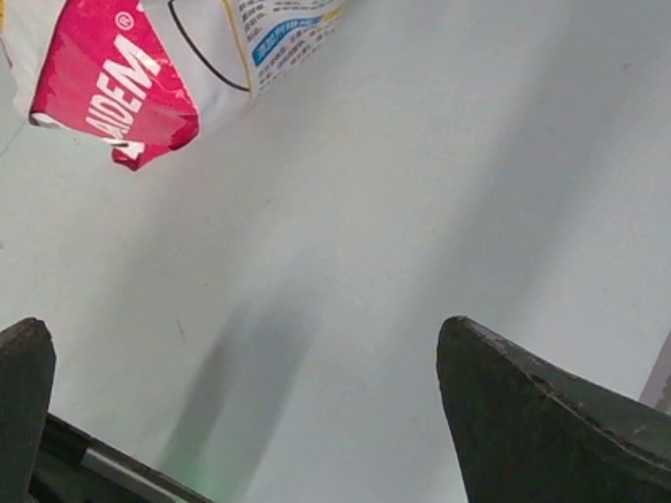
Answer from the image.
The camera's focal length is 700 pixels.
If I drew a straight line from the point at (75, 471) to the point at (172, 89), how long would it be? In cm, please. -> 23.5 centimeters.
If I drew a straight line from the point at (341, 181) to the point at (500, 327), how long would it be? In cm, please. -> 13.7 centimeters.
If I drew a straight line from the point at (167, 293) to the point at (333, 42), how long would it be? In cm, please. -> 19.1 centimeters.
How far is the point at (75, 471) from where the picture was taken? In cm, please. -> 38.5 centimeters.
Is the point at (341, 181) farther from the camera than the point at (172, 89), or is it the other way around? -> The point at (341, 181).
